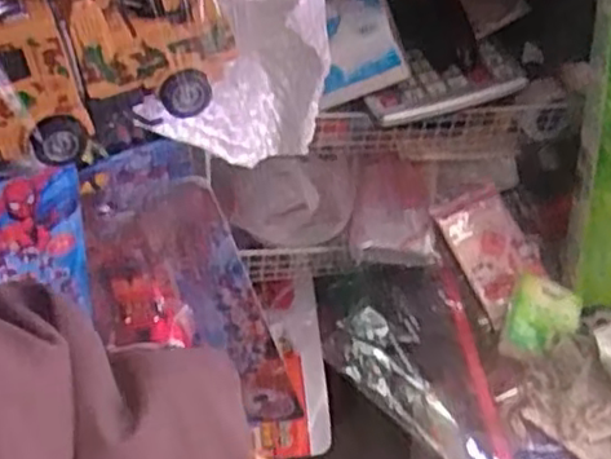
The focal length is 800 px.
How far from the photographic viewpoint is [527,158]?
733mm

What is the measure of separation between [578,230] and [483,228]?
7.9 cm

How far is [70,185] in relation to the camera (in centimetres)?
50.0

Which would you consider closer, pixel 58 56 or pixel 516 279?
pixel 58 56

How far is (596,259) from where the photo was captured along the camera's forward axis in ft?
2.17

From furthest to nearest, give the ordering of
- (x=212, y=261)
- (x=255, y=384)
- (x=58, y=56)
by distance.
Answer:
(x=255, y=384) > (x=212, y=261) > (x=58, y=56)

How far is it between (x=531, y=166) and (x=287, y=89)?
281 millimetres

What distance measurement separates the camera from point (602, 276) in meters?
0.66

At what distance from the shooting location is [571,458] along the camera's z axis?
0.58 m

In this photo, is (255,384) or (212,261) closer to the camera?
(212,261)

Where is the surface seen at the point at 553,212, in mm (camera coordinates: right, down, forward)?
(229, -17, 749)

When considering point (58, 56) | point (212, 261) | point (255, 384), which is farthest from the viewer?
point (255, 384)

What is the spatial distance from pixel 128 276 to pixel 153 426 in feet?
0.94

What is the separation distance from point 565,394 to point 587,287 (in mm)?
101

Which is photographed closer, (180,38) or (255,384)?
(180,38)

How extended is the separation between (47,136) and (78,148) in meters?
0.02

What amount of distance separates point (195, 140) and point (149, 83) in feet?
0.33

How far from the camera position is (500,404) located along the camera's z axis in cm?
63.3

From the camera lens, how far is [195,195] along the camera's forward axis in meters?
0.52

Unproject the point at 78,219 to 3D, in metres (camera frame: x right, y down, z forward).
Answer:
(-0.147, -0.007, 0.521)

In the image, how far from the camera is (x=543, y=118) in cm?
70.3

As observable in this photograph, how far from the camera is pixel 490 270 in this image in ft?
2.27

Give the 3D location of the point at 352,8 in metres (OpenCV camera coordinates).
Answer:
(0.036, -0.171, 0.608)
